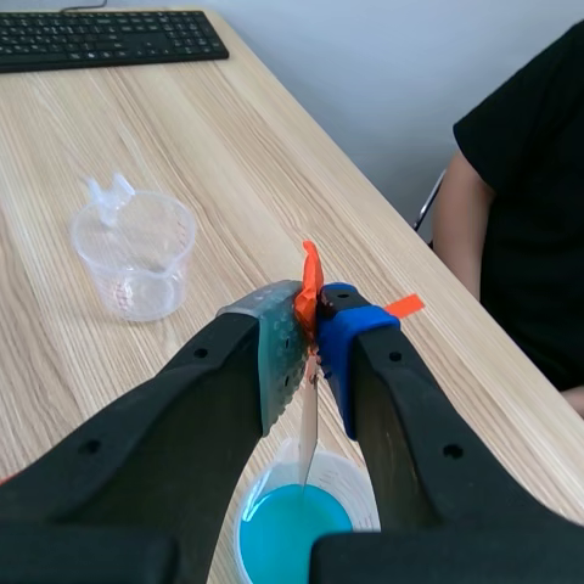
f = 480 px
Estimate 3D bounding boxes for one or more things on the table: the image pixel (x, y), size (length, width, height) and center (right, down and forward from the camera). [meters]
clear plastic cup: [135, 247]; [0.105, 0.091, 0.090]; [-0.132, -0.031, 0.438] m

